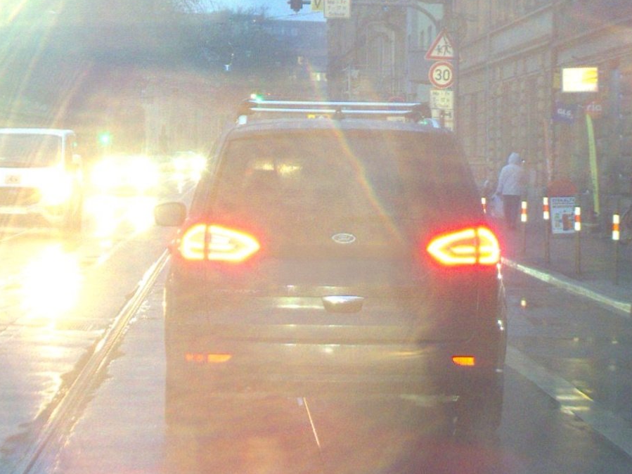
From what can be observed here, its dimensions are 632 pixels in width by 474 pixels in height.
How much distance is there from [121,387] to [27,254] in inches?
31.4

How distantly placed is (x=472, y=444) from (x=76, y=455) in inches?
77.0

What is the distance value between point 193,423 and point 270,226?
1.03 metres

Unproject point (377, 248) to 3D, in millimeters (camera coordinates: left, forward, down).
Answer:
(-304, 11877, 59)

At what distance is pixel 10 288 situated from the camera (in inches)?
466

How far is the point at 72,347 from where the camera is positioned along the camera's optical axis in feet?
38.6

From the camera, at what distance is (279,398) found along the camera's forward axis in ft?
39.2

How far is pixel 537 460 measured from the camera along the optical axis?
11.9 metres

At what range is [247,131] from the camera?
12.0m

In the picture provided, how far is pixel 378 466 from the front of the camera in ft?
39.1

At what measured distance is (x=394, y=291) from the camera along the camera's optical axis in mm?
11883

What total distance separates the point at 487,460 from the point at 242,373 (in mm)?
1282

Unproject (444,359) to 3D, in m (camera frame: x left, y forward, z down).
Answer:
(-0.64, 11.94, 0.60)

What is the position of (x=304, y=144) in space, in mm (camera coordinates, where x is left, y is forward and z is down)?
(56, 11894, -454)

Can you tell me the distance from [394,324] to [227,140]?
4.04 ft

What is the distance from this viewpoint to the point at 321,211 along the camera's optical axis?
1189cm

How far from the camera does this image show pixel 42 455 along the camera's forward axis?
465 inches

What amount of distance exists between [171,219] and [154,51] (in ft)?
2.72
